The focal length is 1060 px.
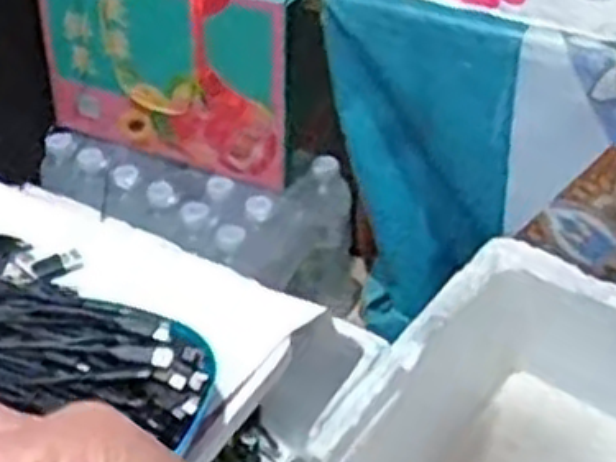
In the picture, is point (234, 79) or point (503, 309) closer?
point (503, 309)

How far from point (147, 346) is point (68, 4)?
2.491 feet

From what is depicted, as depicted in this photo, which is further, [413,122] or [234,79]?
[234,79]

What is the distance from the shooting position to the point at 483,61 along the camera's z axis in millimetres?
915

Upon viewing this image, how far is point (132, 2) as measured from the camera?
3.752 feet

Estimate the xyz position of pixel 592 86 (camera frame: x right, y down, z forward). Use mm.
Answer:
(224, -116, 879)

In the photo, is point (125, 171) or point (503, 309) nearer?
point (503, 309)

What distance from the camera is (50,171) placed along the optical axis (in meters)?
1.285

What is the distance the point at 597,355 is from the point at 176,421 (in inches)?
20.58

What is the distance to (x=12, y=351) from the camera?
1.769ft

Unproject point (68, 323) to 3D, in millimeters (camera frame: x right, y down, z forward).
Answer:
(-126, 49, 551)

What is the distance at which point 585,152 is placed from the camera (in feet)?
3.045

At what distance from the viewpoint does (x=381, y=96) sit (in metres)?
0.989

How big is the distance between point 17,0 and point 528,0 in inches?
24.70

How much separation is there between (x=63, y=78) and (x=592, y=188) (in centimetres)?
63.7

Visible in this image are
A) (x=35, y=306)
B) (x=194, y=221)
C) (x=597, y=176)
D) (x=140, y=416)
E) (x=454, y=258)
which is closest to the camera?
(x=140, y=416)

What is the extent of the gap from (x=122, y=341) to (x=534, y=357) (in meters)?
0.545

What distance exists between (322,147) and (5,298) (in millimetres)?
706

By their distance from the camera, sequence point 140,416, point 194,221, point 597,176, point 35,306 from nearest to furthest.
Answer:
point 140,416 → point 35,306 → point 597,176 → point 194,221

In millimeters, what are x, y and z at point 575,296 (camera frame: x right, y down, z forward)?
(220, 53, 928)

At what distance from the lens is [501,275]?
945 millimetres

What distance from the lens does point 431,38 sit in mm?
923

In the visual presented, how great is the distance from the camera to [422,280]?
108.4 cm
